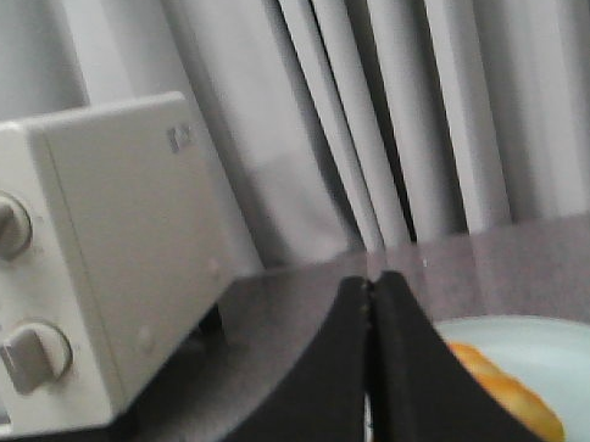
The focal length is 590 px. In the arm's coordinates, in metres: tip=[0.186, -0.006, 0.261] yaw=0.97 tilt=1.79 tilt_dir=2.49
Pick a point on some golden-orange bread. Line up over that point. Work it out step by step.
Golden-orange bread: pixel (511, 395)
Spot straight below the gripper: below the image
Error right in the image: about 0.032 m
Error up in the image: about 0.128 m
Image right, in the arm's axes = (cos(yaw), sin(yaw)) = (cos(0.97), sin(0.97)) = (0.565, 0.825)
Image up, in the arm's axes = (-sin(yaw), cos(yaw)) = (-0.825, 0.565)
Move = error right * image right + error up * image up = 0.032 * (0.565, 0.825) + 0.128 * (-0.825, 0.565) = (-0.088, 0.099) m
Target = tip + move = (0.186, -0.006) + (-0.088, 0.099) = (0.098, 0.093) m
Distance to move = sqrt((-0.088)^2 + 0.099^2) = 0.132 m
Lined up before moving (within 0.02 m)? 0.132 >= 0.02, so no
